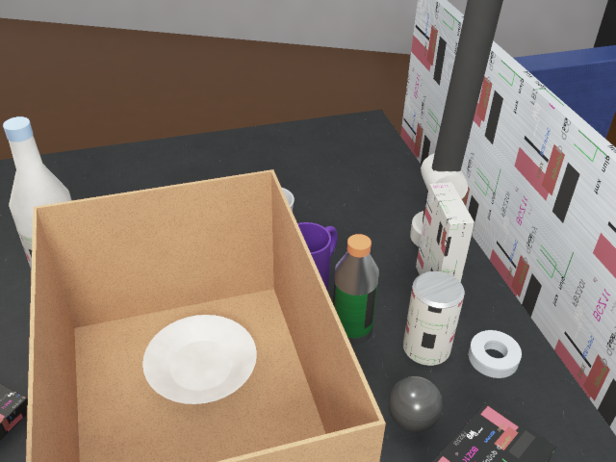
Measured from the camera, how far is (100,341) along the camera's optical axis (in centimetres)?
92.8

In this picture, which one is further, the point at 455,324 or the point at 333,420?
the point at 455,324

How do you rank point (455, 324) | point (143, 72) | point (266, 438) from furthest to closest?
point (143, 72) > point (455, 324) > point (266, 438)

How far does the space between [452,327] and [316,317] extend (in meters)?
0.210

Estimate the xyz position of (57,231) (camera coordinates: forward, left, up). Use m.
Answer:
(0.834, 0.314, -0.001)

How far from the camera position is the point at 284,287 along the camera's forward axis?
0.924m

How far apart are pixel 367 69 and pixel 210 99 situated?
77.7cm

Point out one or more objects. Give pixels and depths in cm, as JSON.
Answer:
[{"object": "bottle", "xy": [356, 289], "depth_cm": 86.3}, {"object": "can", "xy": [432, 318], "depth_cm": 84.5}]

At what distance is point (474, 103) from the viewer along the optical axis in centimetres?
92.8

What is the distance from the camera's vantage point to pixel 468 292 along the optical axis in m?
1.018

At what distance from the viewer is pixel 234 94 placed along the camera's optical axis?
9.746 ft

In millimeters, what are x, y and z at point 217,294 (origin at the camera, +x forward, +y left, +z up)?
(984, 134, -93)

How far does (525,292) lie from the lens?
109.9 centimetres

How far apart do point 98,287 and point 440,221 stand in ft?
1.571

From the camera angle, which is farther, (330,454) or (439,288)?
(439,288)

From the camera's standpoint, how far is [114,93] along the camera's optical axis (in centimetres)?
295.9

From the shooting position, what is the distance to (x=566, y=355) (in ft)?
3.322

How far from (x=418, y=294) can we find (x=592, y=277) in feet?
0.867
